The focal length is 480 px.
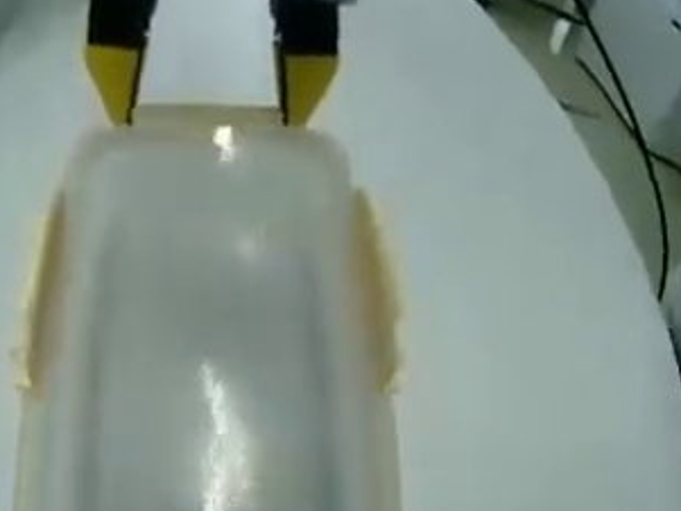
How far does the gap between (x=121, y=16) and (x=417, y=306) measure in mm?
183

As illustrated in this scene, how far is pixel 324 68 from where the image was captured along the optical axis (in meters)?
0.176

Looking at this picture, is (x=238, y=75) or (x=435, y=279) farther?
(x=238, y=75)

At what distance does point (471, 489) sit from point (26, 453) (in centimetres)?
19.0

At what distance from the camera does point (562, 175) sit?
338mm

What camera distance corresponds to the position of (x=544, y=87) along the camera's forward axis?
41.9cm

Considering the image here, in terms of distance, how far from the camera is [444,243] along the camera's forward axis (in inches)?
10.54

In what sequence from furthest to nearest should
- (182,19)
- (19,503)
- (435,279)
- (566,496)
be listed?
(182,19)
(435,279)
(566,496)
(19,503)

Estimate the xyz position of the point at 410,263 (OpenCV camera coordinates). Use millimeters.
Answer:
(37, 3, 254)

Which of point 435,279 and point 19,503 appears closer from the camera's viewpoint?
point 19,503

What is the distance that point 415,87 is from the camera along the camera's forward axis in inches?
14.14

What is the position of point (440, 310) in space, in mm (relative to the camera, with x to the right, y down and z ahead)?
(51, 26, 241)

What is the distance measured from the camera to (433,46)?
412 mm

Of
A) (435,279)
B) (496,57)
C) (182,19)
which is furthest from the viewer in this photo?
(496,57)

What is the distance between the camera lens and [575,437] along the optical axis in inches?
8.58

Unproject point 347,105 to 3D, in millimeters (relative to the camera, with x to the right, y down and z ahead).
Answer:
(10, -106, 326)

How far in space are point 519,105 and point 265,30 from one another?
218mm

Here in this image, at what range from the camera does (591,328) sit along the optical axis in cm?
26.0

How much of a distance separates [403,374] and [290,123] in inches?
4.74

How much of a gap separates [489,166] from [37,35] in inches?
15.60

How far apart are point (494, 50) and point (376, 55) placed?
0.147 metres

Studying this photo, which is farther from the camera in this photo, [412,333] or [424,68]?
[424,68]

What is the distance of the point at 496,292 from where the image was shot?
10.09 inches
